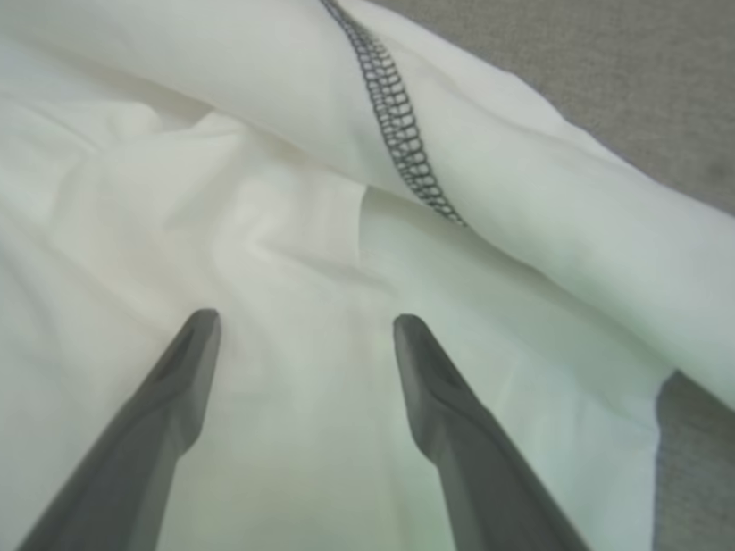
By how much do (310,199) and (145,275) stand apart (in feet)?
0.186

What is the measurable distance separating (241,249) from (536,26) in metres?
0.125

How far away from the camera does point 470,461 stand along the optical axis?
7.5cm

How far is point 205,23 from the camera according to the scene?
0.124 meters

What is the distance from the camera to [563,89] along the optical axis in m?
0.152

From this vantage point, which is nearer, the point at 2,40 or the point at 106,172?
the point at 106,172

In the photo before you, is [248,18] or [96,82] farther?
[96,82]

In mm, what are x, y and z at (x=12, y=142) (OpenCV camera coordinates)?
(-120, -46, 131)

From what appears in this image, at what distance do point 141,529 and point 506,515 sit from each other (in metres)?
0.053

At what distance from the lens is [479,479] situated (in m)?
0.072

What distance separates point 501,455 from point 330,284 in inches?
2.81

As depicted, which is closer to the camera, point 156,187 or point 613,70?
point 156,187

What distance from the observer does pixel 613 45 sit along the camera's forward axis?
0.518 ft

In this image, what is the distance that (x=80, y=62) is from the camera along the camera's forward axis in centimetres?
15.0

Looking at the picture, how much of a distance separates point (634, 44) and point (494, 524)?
0.524 ft

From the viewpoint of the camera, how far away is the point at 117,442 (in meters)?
0.065

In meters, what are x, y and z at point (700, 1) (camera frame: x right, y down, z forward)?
(0.112, -0.093, 0.165)

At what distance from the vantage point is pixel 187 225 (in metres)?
0.131

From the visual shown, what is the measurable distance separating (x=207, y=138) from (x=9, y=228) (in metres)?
0.071

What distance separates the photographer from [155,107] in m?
0.148

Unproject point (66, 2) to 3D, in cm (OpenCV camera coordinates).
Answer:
(-10.0, -9.2, 13.2)
